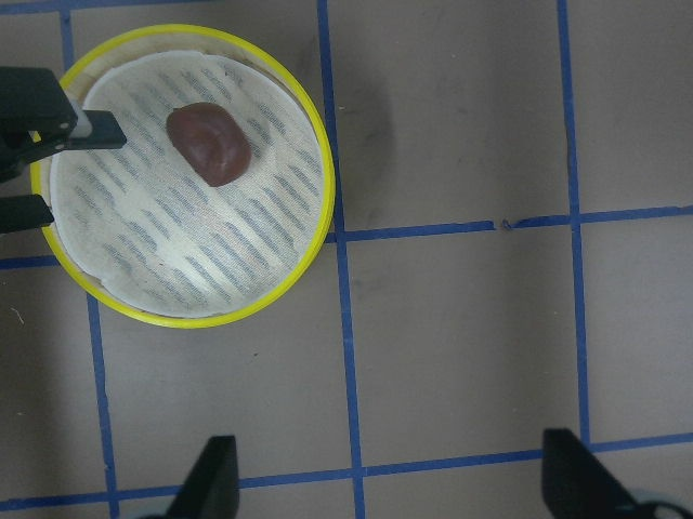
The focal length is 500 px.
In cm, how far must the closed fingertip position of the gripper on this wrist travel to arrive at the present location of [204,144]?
28.0

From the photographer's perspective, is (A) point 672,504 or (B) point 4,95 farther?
(A) point 672,504

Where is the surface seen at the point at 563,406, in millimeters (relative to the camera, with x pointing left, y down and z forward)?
(-216, 154, 514)

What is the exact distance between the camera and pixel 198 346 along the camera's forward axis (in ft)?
1.610

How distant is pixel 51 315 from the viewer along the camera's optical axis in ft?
1.579

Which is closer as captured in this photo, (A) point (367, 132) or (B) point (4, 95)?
(B) point (4, 95)

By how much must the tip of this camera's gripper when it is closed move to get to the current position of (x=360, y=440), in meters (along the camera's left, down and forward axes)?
(0.004, 0.126, 0.345)

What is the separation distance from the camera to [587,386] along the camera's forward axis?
0.514 m

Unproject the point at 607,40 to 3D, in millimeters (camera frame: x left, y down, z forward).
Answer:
(-253, -215, 495)

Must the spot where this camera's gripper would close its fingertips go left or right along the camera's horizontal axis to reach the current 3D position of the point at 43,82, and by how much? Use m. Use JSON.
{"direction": "left", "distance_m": 0.151}

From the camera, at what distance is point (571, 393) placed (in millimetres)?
514

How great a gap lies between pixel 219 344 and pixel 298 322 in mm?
80

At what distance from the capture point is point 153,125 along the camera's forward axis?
1.295 feet

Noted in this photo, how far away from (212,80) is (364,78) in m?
0.156

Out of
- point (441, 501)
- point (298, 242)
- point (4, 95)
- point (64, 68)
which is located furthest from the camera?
point (441, 501)

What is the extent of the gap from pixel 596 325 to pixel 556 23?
30.6 centimetres

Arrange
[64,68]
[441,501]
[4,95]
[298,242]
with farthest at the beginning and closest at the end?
[441,501], [64,68], [298,242], [4,95]

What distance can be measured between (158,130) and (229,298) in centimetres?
14.6

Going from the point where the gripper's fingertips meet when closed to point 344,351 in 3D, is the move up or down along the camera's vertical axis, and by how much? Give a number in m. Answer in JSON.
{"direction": "down", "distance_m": 0.036}

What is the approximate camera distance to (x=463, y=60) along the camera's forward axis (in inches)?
19.25

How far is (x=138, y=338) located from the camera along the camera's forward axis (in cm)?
48.7

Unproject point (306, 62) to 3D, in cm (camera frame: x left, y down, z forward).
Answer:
(4.4, -18.7, 48.1)

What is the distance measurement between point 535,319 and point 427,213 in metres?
0.155

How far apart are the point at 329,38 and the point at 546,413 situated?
434mm

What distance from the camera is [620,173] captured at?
504mm

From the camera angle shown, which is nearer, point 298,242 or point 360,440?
point 298,242

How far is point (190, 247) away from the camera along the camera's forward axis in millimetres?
404
